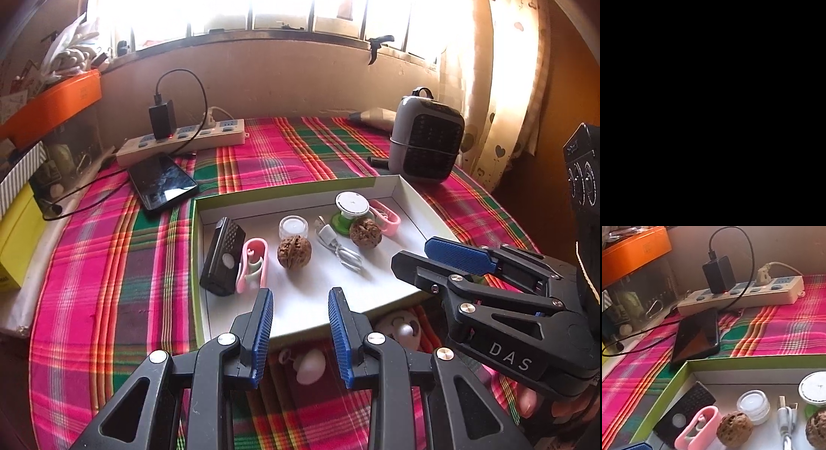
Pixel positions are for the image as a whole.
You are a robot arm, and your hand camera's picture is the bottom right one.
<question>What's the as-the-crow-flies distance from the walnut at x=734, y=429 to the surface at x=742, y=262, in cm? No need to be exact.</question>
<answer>It comes to 48 cm.</answer>
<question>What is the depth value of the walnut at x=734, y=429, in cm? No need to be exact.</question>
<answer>Close to 19 cm.</answer>
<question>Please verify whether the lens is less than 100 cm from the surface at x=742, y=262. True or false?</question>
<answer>true</answer>
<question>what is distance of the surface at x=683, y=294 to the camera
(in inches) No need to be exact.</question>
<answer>Approximately 28 in.</answer>
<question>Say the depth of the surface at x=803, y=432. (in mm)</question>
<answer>180 mm from the camera.</answer>
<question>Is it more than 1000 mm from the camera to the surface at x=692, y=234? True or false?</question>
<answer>false</answer>
